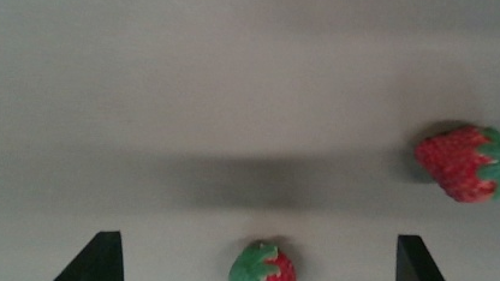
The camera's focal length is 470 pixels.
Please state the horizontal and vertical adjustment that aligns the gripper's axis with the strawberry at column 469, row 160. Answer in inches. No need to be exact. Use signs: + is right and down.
[3, -1]
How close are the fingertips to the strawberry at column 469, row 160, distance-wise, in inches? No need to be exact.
3
